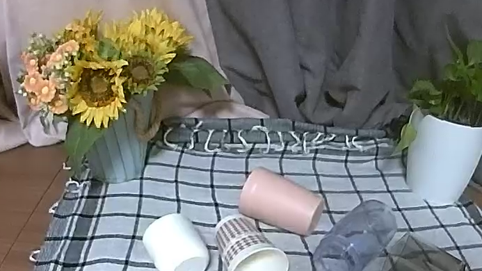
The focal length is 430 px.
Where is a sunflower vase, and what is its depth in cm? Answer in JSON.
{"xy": [113, 108], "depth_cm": 56.0}
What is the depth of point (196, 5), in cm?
74.6
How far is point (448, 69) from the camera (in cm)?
55.8
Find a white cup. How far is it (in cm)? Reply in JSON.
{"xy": [176, 247], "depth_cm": 49.1}
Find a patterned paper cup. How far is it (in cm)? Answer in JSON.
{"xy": [252, 256], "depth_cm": 48.1}
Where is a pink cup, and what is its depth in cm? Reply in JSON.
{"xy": [281, 200], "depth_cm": 58.4}
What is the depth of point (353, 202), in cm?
67.1
